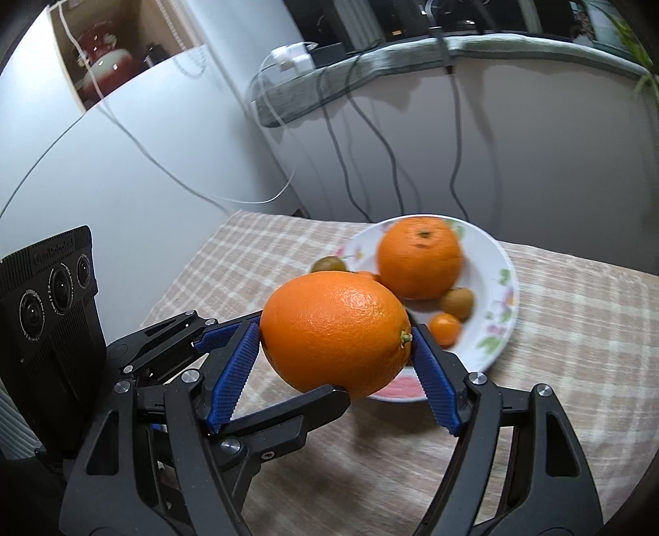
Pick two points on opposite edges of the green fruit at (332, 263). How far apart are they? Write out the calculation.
Physical size ≈ 2.8 cm
Endpoints: (313, 264), (344, 263)
Size in the image = √((344 - 313)² + (264 - 263)²) = 31 px
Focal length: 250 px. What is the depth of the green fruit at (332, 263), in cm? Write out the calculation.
Depth = focal length × physical size / size in the image = 250 × 2.8 / 31 = 22.6 cm
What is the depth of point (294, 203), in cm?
67.4
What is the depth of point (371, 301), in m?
0.096
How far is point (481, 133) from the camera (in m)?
0.287
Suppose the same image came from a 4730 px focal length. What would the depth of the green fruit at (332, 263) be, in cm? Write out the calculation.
Depth = focal length × physical size / size in the image = 4730 × 2.8 / 31 = 427.2 cm
